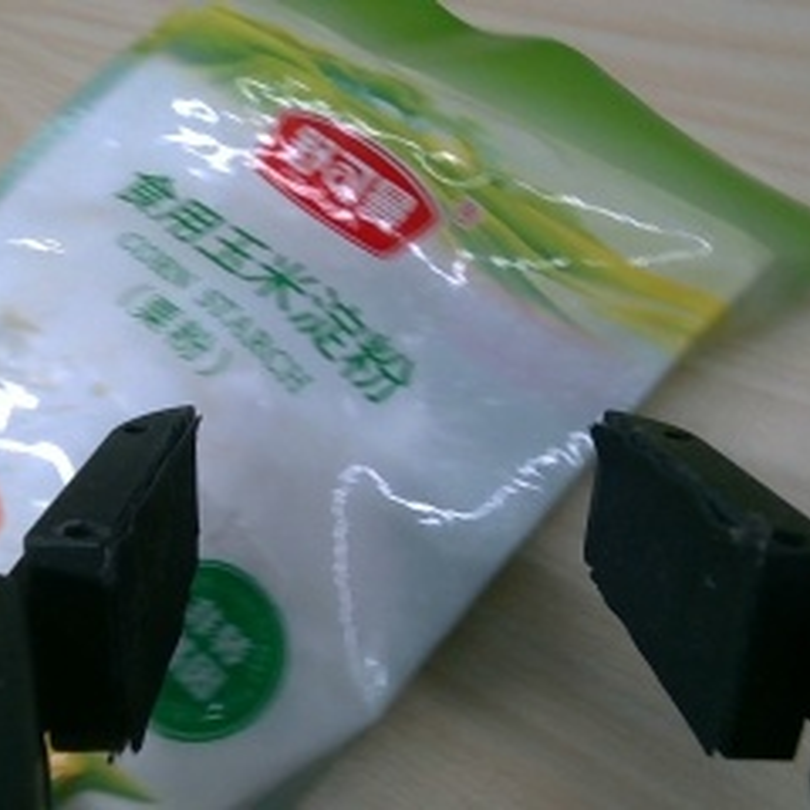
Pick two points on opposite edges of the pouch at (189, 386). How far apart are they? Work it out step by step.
Actual size ≈ 12.4 cm
Edge pixels: (2, 179), (426, 650)
Size in the image = √((426 - 2)² + (650 - 179)²) = 634 px
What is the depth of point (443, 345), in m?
0.132
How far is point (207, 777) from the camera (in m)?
0.119
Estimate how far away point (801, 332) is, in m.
0.136
